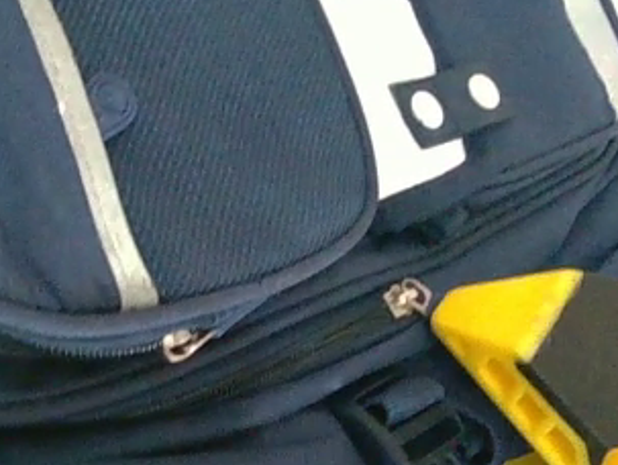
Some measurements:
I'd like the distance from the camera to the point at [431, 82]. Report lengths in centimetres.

29 cm.

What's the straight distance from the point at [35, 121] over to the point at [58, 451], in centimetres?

7 cm.

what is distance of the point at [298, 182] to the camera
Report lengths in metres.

0.21 m.

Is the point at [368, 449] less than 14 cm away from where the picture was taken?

No.

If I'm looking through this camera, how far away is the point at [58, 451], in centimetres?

16 cm.

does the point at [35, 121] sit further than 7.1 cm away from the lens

Yes.

